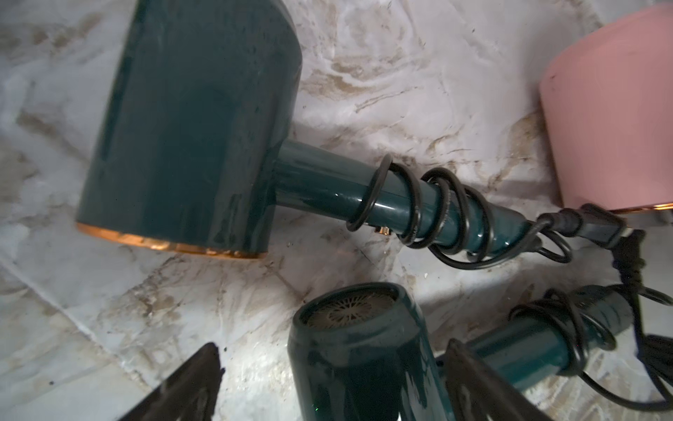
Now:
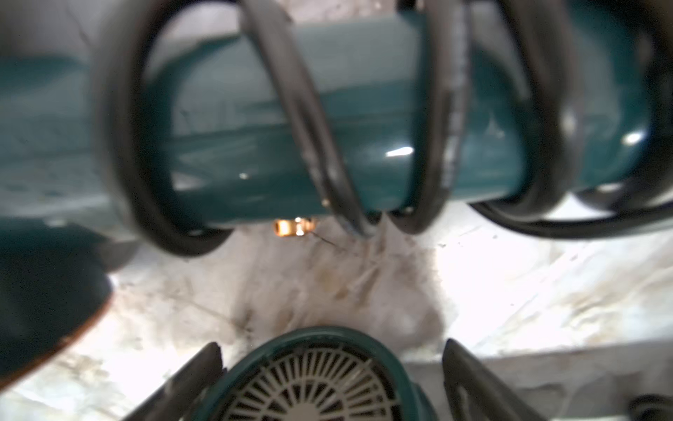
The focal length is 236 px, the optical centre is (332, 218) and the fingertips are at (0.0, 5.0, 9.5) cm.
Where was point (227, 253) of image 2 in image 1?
[313, 249]
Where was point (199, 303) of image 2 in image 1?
[281, 275]
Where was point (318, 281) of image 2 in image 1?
[355, 278]
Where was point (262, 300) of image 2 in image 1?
[320, 283]
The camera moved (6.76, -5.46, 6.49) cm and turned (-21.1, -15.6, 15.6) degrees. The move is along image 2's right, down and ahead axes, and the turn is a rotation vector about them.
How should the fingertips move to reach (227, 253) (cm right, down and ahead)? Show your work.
In image 1: (313, 249)
Lens distortion: small
Corrected for the turn = (313, 249) rotated by (21.1, 15.6, -15.6) degrees = (375, 156)
Disparity in x = 375 − 227 = 148 px
Pixels from centre = 375 − 332 = 43 px
Depth = (focal length × move right − pixels from centre × move ahead) ÷ disparity = (236 × 6.76 − 43 × 6.49) ÷ 148 = (1595.36 − 279.07) ÷ 148 = 1316.29 ÷ 148 = 8.9 cm
Right of the camera = (x − centre x) × depth ÷ focal length = (227 − 332) × 8.9 ÷ 236 = -4.0 cm
Down from the camera = (y − centre y) × depth ÷ focal length = (253 − 218) × 8.9 ÷ 236 = 1.3 cm
Offset = (right, down, depth) − fingertips = (-4.0, 1.3, 8.9) − (0.0, 5.0, 9.5) = (-4.0, -3.7, -0.6) cm
Would closing now pinch that exact spot? no
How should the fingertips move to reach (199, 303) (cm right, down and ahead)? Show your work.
In image 1: (281, 275)
Lens distortion: small
Corrected for the turn = (281, 275) rotated by (21.1, 15.6, -15.6) degrees = (351, 190)
Disparity in x = 351 − 199 = 152 px
Pixels from centre = 351 − 332 = 19 px
Depth = (focal length × move right − pixels from centre × move ahead) ÷ disparity = (236 × 6.76 − 19 × 6.49) ÷ 152 = (1595.36 − 123.31) ÷ 152 = 1472.05 ÷ 152 = 9.7 cm
Right of the camera ≈ -5.5 cm
Down from the camera ≈ 3.3 cm
Offset = (right, down, depth) − fingertips = (-5.5, 3.3, 9.7) − (0.0, 5.0, 9.5) = (-5.5, -1.7, 0.2) cm
Would closing now pinch that exact spot? no
